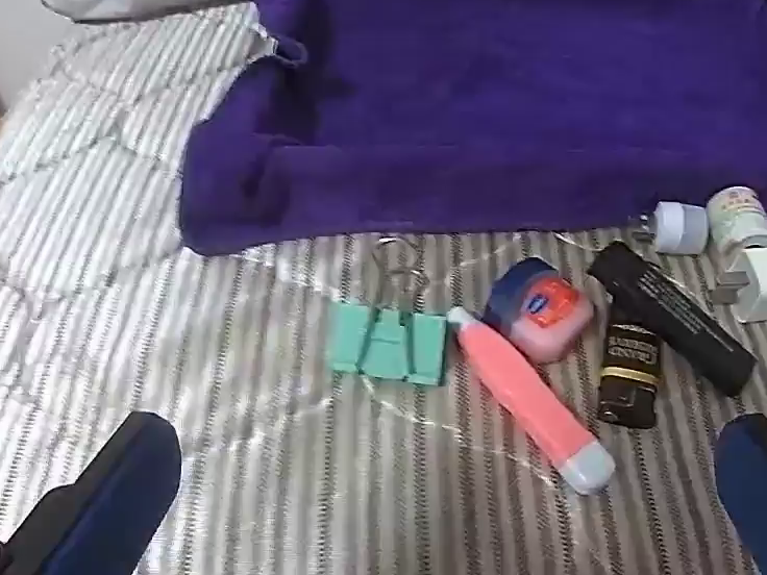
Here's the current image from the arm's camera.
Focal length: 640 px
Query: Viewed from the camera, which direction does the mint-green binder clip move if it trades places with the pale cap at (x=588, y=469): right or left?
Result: right
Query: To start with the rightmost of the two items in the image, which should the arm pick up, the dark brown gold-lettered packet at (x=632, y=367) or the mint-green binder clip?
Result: the dark brown gold-lettered packet
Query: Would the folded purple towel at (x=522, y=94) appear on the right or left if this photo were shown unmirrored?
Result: right
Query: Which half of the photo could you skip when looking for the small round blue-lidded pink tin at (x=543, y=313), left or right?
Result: left
